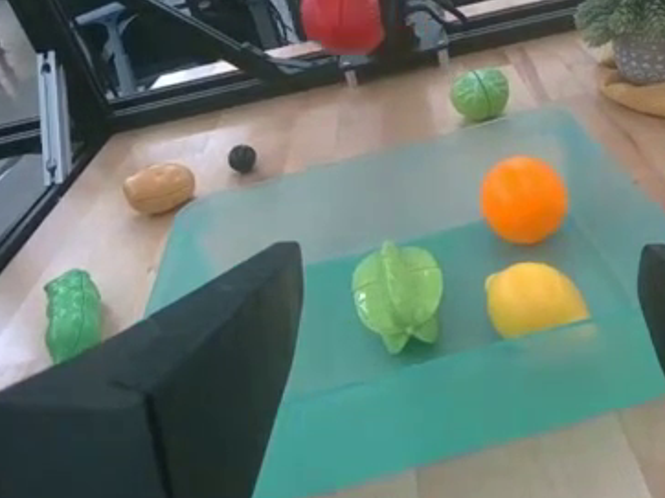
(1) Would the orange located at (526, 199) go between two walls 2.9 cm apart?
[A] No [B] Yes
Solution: [A]
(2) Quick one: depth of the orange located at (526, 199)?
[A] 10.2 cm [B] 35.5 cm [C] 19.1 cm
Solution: [B]
